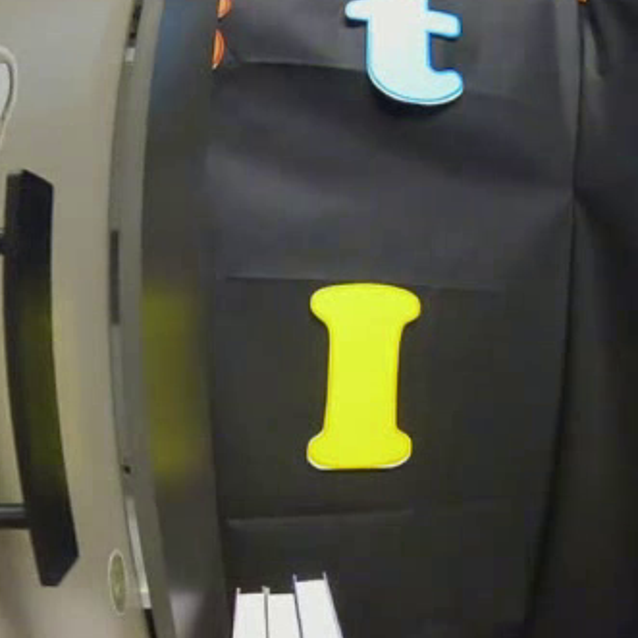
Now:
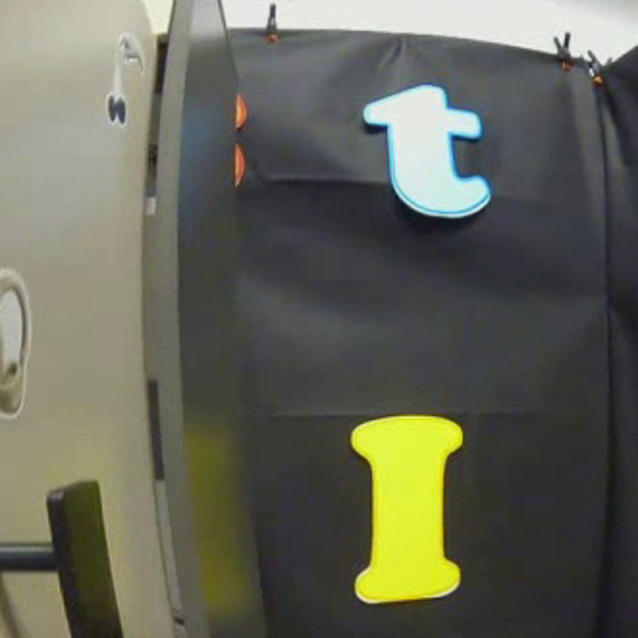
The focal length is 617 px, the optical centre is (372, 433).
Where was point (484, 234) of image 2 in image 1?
[456, 123]
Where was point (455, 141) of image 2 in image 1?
[433, 38]
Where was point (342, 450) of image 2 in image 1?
[300, 313]
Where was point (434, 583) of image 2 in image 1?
[386, 453]
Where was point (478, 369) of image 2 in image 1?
[441, 246]
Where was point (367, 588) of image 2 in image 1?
[318, 454]
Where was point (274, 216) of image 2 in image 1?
[249, 96]
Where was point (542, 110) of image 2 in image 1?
[523, 18]
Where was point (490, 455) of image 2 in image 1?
[447, 329]
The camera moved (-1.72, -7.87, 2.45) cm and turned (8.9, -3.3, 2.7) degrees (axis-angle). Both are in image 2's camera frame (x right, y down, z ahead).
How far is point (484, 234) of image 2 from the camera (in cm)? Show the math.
Same point in image 1: (456, 123)
Lens distortion: too large to triangulate
Estimated depth ~ 100.9 cm
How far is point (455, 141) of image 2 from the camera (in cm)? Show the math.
Same point in image 1: (433, 38)
Lens distortion: too large to triangulate
Estimated depth ~ 99.6 cm
